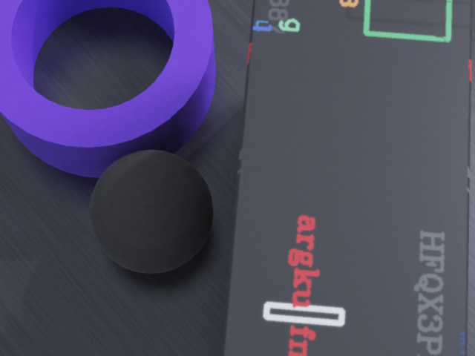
1. dist the ball at column 151, row 211 to the spot at pixel column 283, row 291?
Approximately 16.4 centimetres.
2. What depth would a depth sensor at the camera report for the ball at column 151, row 211?
Approximately 39.8 centimetres.
3. Any idea how far the spot at pixel column 325, row 57 is from the spot at pixel column 398, row 94?
Approximately 2.3 centimetres.
4. Estimate depth: the spot at pixel column 174, row 172.
Approximately 40.7 centimetres.
5. Nearer to camera: the spot at pixel column 240, row 105, or the spot at pixel column 283, row 291?
The spot at pixel column 283, row 291.
6. Between the spot at pixel column 398, row 94 and the spot at pixel column 7, row 103, how much farther out is the latter?
Approximately 16.3 centimetres.
